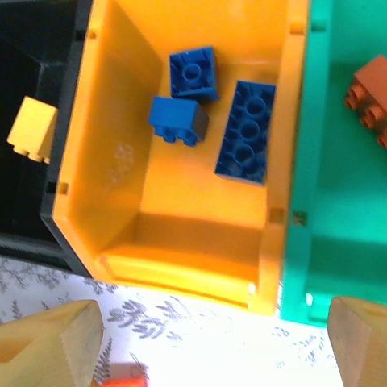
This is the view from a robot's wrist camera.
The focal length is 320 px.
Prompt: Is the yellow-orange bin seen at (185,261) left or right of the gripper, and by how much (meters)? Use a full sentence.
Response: For the fingers to line up with the yellow-orange bin seen at (185,261), the hand should shift 0.016 meters left.

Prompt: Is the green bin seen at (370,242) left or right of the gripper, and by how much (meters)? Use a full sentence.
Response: For the fingers to line up with the green bin seen at (370,242), the hand should shift 0.099 meters right.

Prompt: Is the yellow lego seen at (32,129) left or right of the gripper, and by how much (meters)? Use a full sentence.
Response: For the fingers to line up with the yellow lego seen at (32,129), the hand should shift 0.135 meters left.

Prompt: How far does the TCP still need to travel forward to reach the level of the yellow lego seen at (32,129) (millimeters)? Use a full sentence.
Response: The forward offset of the yellow lego seen at (32,129) from the gripper's fingertips along the approach axis is 166 millimeters.

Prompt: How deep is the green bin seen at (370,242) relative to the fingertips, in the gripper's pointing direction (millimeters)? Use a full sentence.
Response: Depth-wise, along the approach, the green bin seen at (370,242) lies in front of the fingers by 94 millimeters.

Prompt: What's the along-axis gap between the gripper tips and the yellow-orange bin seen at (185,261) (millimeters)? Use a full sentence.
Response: The gripper's remaining advance to be level with the yellow-orange bin seen at (185,261) is 86 millimeters.

